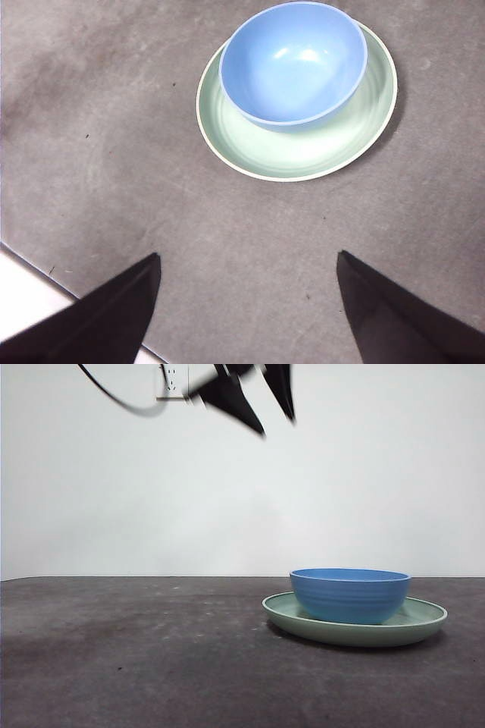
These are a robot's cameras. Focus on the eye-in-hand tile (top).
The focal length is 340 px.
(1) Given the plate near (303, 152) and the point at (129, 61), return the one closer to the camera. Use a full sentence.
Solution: Between the plate near (303, 152) and the point at (129, 61), the one closer to the camera is the plate near (303, 152).
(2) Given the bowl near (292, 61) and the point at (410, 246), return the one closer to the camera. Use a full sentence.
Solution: Between the bowl near (292, 61) and the point at (410, 246), the one closer to the camera is the point at (410, 246).
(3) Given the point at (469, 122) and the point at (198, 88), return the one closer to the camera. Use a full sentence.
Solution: Between the point at (469, 122) and the point at (198, 88), the one closer to the camera is the point at (469, 122).
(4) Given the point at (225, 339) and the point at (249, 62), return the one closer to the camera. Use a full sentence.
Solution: Between the point at (225, 339) and the point at (249, 62), the one closer to the camera is the point at (225, 339).
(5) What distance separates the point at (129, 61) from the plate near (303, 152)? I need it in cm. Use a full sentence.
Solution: In the real scene, the point at (129, 61) and the plate near (303, 152) are separated by 26.4 centimetres, point to point.
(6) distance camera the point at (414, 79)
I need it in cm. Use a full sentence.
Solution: The distance from the camera to the point at (414, 79) is 34.8 centimetres.
